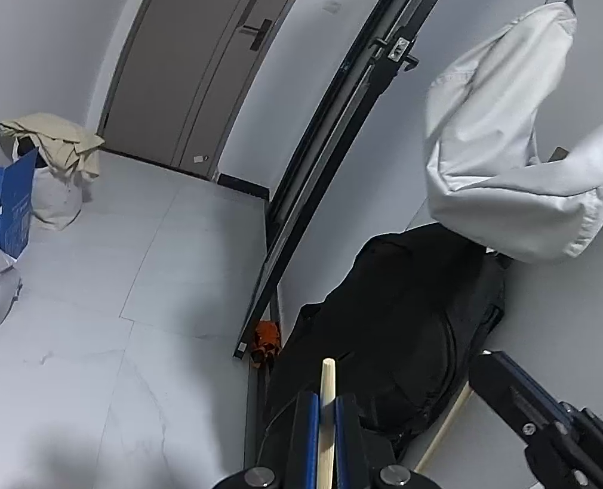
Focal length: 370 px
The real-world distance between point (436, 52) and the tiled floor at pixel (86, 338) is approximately one hundred twenty centimetres.
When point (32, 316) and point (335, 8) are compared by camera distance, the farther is point (335, 8).
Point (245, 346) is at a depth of one hundred nine centimetres.
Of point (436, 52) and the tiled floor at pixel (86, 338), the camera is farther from the tiled floor at pixel (86, 338).
